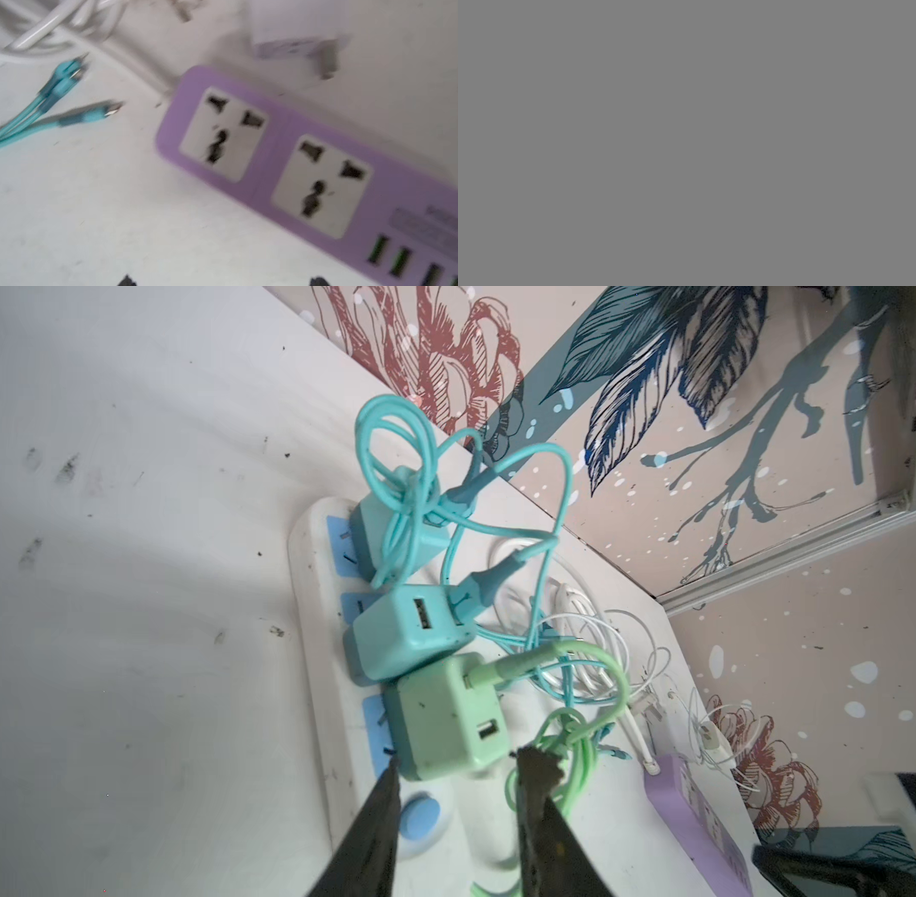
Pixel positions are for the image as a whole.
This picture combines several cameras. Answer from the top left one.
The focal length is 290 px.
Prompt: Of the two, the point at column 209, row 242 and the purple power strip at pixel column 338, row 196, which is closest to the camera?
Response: purple power strip at pixel column 338, row 196

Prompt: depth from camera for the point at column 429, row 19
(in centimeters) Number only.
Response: 15.4

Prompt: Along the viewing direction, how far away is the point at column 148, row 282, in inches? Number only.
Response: 6.8

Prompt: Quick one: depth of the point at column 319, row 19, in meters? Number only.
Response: 0.138

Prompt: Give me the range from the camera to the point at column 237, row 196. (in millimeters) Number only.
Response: 136

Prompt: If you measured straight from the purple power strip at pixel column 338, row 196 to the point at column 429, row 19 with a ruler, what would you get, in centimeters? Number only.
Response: 10.6

